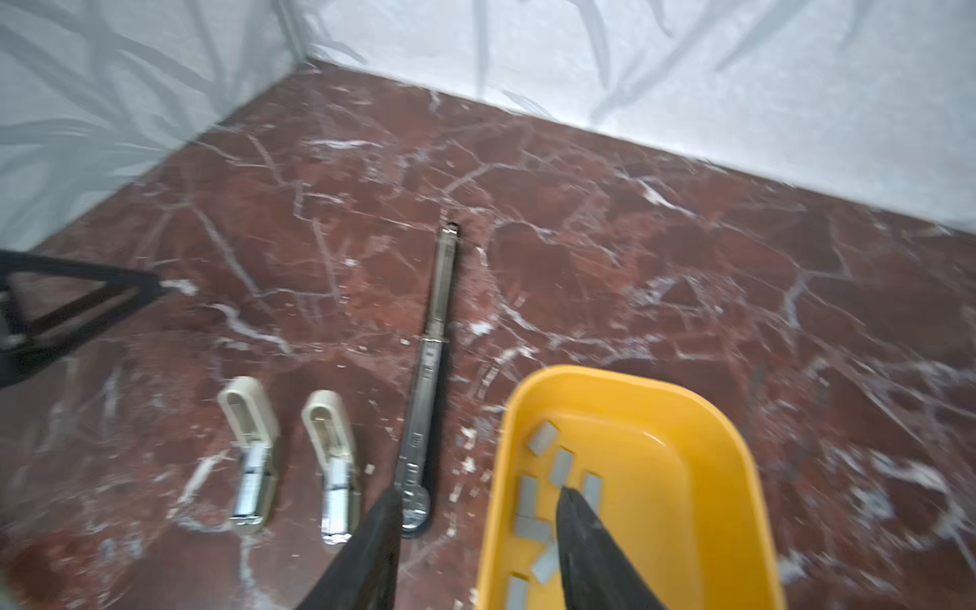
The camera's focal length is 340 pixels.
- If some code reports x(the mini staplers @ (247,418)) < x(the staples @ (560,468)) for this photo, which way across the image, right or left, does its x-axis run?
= right
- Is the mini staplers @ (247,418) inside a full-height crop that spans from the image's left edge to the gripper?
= yes
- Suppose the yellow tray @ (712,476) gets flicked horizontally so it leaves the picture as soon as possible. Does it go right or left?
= right
